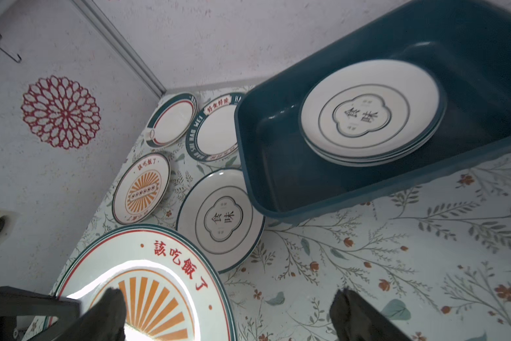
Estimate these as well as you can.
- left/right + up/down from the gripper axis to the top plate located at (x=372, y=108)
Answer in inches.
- right 8.1 inches, up 1.1 inches
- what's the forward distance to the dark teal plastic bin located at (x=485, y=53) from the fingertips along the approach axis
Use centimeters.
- approximately 25.4 centimeters
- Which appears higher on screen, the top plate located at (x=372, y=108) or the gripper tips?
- the top plate located at (x=372, y=108)
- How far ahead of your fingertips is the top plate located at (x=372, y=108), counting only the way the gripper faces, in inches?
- approximately 10.4 inches
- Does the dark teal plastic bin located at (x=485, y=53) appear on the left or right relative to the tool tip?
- right
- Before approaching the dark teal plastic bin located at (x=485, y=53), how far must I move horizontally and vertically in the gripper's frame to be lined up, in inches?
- right 12.9 inches, up 3.7 inches
